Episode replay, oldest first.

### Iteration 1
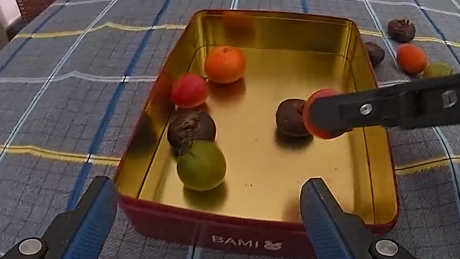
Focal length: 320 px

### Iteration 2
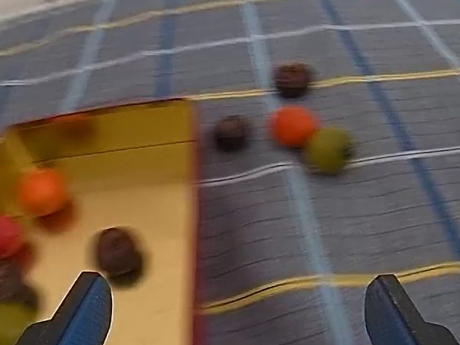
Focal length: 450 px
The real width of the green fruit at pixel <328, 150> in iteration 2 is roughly 3.4 cm.
